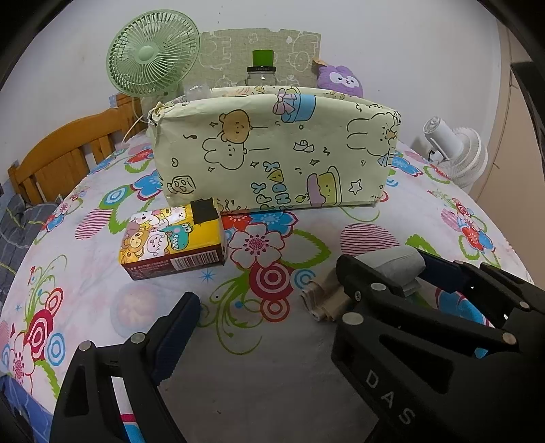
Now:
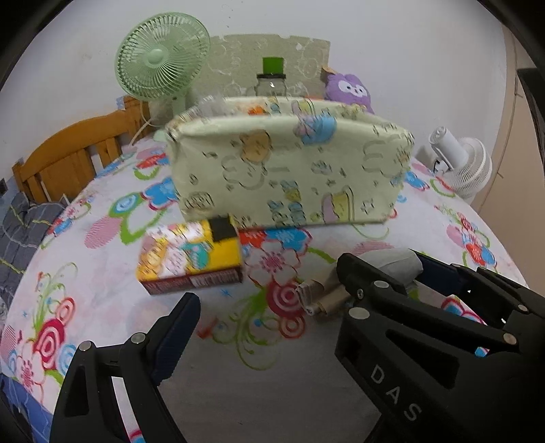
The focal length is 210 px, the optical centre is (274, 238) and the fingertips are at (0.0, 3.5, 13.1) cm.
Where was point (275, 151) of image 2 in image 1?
[255, 131]
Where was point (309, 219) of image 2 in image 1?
[295, 201]
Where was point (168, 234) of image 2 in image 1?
[151, 219]
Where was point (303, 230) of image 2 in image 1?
[289, 213]
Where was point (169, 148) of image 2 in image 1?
[151, 132]
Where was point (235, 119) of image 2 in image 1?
[214, 101]
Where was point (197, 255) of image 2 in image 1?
[178, 237]
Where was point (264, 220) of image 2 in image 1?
[248, 203]
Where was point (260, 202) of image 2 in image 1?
[242, 183]
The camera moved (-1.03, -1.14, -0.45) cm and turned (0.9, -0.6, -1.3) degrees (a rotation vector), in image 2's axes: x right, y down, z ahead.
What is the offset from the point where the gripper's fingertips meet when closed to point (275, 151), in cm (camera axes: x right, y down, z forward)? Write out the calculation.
Match in image 1: (255, 131)
Lens distortion: too large to triangulate
Depth by eye ≈ 13.1 cm
Right of the camera ≈ 0.0 cm
Down from the camera ≈ -5.7 cm
Offset = (right, down, depth) - fingertips = (0.0, -5.7, 13.1) - (0.0, 3.5, 13.1) = (0.0, -9.2, 0.0) cm
Would closing now pinch that exact spot? no
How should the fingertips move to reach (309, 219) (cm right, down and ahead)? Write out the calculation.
Match in image 1: (295, 201)
Lens distortion: too large to triangulate
Depth by eye ≈ 17.8 cm
Right of the camera = (x - centre x) × depth / focal length = (309 - 274) × 17.8 / 210 = 3.0 cm
Down from the camera = (y - centre y) × depth / focal length = (219 - 238) × 17.8 / 210 = -1.6 cm
Offset = (right, down, depth) - fingertips = (3.0, -1.6, 17.8) - (0.0, 3.5, 13.1) = (3.0, -5.1, 4.7) cm
Would closing now pinch that exact spot? no
